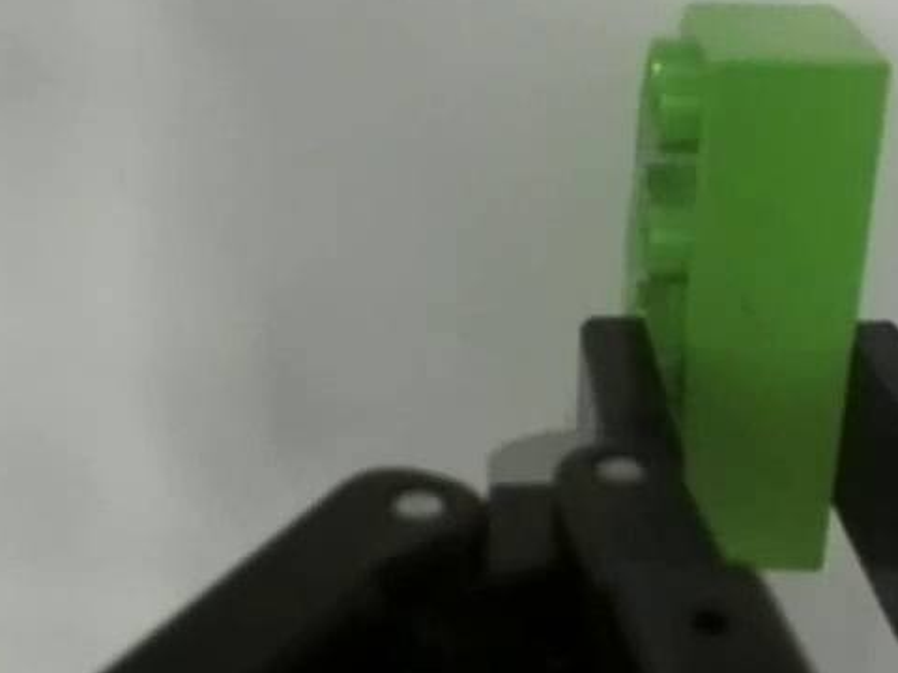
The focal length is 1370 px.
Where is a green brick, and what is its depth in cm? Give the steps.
Position in the image: (764, 83)
Opposite edges: (629, 266), (859, 295)
Size in the image = sqrt((859 - 629)^2 + (295 - 266)^2) = 232 px
Physical size: about 2.6 cm
Depth = focal length * physical size / size in the image = 1370 * 2.6 / 232 = 15.4 cm
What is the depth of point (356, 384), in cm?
19.9
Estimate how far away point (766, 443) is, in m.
0.16
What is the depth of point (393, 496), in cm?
11.9
